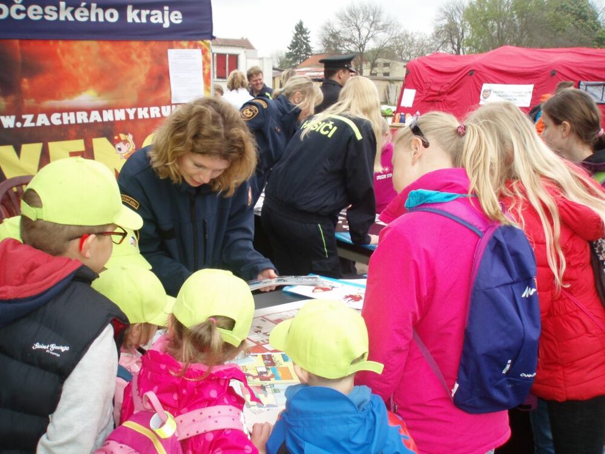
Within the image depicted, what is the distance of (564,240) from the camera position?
5.38 ft

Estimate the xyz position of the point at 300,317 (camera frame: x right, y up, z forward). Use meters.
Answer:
(0.00, -0.23, 1.31)

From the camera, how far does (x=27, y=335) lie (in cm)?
114

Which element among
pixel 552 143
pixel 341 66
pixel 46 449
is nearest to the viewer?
pixel 46 449

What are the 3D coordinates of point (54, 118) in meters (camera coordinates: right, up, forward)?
(-1.72, 0.75, 3.55)

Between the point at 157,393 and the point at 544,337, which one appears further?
the point at 544,337

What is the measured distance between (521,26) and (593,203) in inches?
1397

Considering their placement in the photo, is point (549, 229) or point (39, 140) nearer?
point (549, 229)

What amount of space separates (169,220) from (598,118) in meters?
2.27

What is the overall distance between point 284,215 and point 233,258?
0.90 metres

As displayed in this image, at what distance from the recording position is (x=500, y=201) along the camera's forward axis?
1.54 m

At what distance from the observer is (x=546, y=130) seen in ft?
9.41

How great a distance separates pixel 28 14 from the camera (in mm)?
3287

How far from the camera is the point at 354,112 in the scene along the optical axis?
336 centimetres

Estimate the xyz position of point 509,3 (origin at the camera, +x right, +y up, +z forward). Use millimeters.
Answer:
(13306, 14358, 33031)

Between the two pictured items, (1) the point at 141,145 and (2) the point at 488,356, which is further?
(1) the point at 141,145

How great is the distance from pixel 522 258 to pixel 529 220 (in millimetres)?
269

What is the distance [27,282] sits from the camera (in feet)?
3.80

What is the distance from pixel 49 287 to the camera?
1139 millimetres

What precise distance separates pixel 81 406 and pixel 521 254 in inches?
45.4

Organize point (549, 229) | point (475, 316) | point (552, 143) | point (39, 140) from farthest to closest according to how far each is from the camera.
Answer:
point (39, 140)
point (552, 143)
point (549, 229)
point (475, 316)

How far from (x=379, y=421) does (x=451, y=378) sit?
29 cm

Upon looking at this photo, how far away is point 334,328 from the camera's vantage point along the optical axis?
1.26 metres
